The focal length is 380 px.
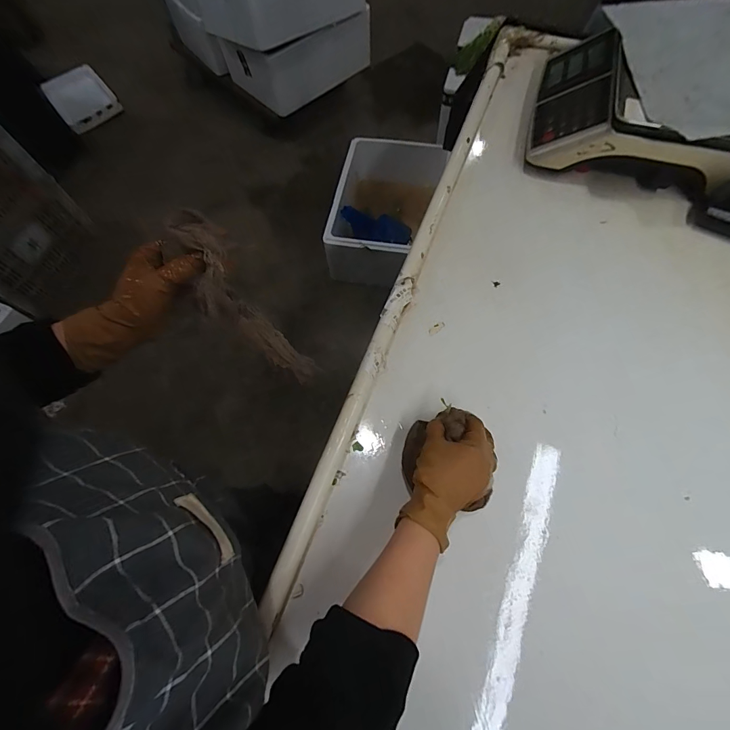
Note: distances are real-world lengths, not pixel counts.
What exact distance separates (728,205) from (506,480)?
0.553 metres

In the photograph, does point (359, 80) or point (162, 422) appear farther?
point (359, 80)

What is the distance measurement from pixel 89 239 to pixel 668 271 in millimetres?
2008

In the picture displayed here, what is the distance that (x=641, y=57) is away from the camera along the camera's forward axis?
57.6 centimetres

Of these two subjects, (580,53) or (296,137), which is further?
(296,137)

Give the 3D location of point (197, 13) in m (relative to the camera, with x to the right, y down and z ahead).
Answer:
(-0.712, -1.495, 1.606)

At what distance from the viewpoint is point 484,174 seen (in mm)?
652

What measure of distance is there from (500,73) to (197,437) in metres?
1.316

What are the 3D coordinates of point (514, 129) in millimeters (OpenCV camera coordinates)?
(280, -439, 705)

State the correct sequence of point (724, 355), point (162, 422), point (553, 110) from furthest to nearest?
1. point (162, 422)
2. point (553, 110)
3. point (724, 355)

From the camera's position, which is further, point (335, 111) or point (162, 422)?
point (335, 111)

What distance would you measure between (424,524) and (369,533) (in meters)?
0.121

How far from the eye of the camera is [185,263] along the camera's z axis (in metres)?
0.364

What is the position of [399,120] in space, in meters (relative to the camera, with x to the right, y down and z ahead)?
(0.184, -1.290, 1.992)

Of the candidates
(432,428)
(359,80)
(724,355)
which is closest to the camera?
(432,428)

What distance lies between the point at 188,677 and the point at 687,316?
757 millimetres

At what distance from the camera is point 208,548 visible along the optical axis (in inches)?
10.52

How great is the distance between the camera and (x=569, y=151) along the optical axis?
1.995ft

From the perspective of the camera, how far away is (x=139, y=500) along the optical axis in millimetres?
263

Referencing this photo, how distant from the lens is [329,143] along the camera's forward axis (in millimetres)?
1847

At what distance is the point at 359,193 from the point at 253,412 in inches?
41.10

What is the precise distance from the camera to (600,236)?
61.3 cm

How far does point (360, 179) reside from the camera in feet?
5.428
